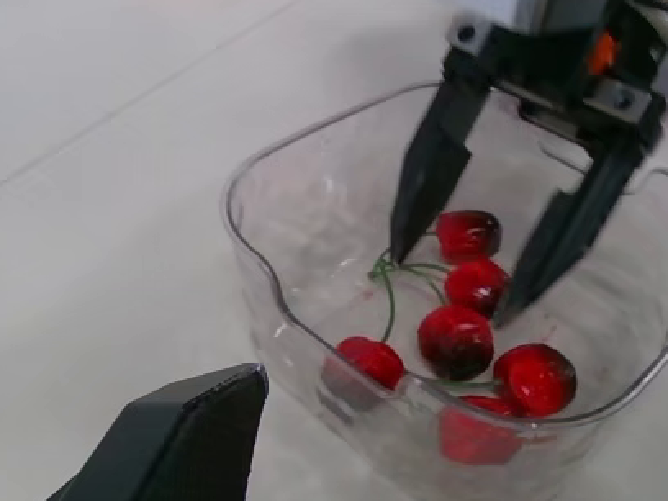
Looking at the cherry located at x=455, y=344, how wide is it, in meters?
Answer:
It measures about 0.029 m.
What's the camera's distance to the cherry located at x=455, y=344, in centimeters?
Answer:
I'd estimate 25.6 cm.
